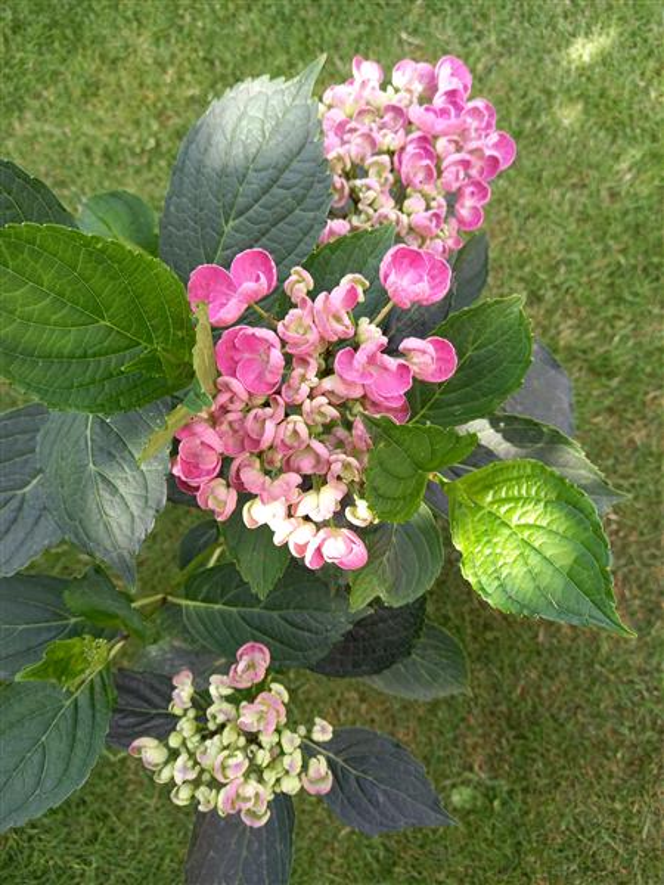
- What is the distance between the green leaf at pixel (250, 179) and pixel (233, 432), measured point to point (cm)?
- It's about 15 centimetres.
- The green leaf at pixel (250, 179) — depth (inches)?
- 29 inches.
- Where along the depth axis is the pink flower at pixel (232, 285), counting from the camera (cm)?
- I'd say 64 centimetres.
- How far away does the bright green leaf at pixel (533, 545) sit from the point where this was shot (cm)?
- Maybe 59 centimetres.
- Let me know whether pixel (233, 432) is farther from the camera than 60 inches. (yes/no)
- no
